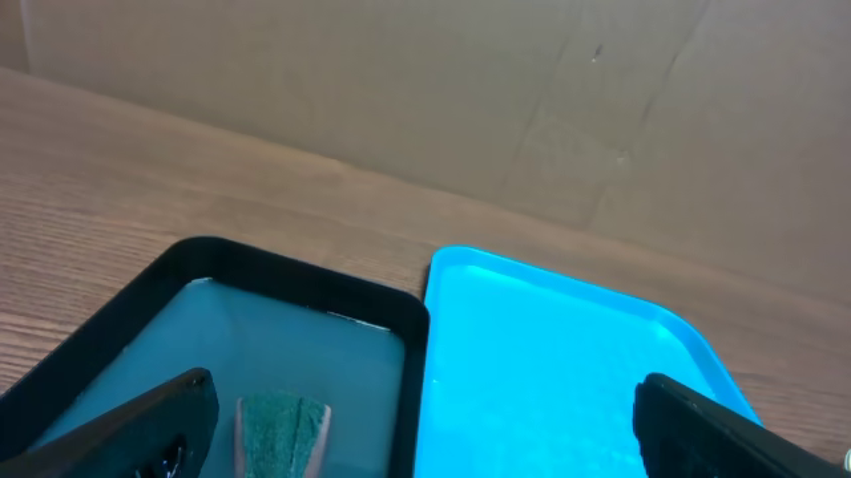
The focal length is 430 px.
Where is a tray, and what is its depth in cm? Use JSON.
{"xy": [234, 311], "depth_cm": 30.8}
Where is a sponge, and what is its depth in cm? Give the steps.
Pixel: (282, 418)
Edge pixels: (236, 434), (326, 434)
Size in the image = 326 - 236 = 90 px
Actual size: about 4.6 cm
Depth = focal length * actual size / size in the image = 430 * 4.6 / 90 = 22.0 cm
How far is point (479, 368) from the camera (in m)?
0.338
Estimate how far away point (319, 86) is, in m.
0.557
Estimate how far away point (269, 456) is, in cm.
21.6
